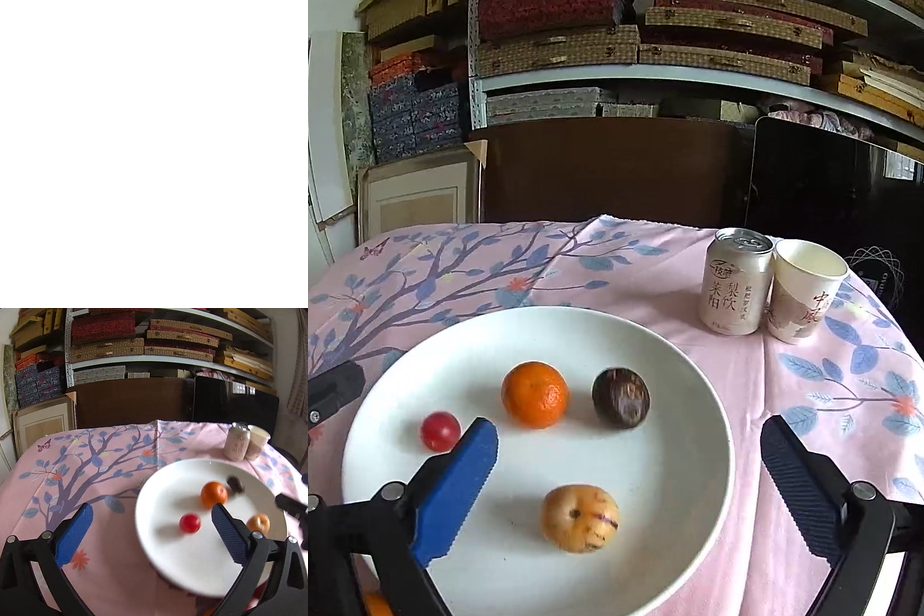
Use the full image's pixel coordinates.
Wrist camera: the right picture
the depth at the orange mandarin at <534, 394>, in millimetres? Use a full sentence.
Looking through the camera, the orange mandarin at <534, 394> is about 204 millimetres away.

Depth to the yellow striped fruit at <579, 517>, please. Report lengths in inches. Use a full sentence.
From the lens, the yellow striped fruit at <579, 517> is about 5.7 inches away.

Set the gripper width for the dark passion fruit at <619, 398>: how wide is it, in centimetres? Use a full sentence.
Width-wise, the dark passion fruit at <619, 398> comes in at 3.8 centimetres.

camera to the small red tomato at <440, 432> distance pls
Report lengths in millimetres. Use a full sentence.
In camera coordinates, the small red tomato at <440, 432> has a depth of 186 millimetres.

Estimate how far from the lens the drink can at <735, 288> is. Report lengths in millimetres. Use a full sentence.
The distance between the lens and the drink can at <735, 288> is 282 millimetres.

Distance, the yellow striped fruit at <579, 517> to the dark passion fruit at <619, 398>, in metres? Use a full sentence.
The vector from the yellow striped fruit at <579, 517> to the dark passion fruit at <619, 398> has a length of 0.086 metres.

